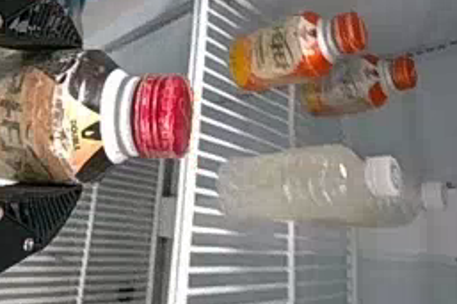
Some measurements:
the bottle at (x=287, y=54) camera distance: 35.8 centimeters
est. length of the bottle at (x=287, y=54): 13.3 centimeters
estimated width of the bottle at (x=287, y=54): 6.0 centimeters
